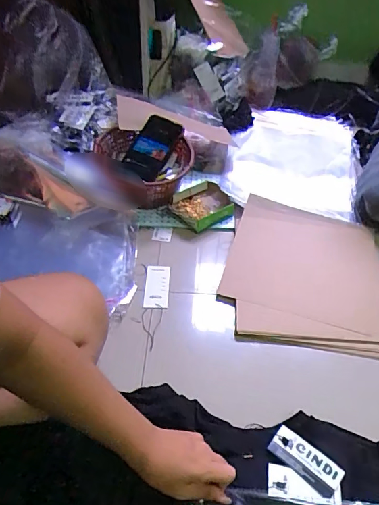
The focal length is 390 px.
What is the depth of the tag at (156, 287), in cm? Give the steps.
Opposite edges: (158, 265), (155, 308)
Real span: about 7.4 cm
Span in pixels = sqrt((158 - 155)^2 + (308 - 265)^2) = 43 px
Depth = focal length * real span / span in pixels = 390 * 7.4 / 43 = 67.1 cm
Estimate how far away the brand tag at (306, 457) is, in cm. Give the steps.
Opposite edges: (274, 436), (339, 488)
Real span: about 10.4 cm
Span in pixels = sqrt((339 - 274)^2 + (488 - 436)^2) = 83 px
Depth = focal length * real span / span in pixels = 390 * 10.4 / 83 = 48.9 cm
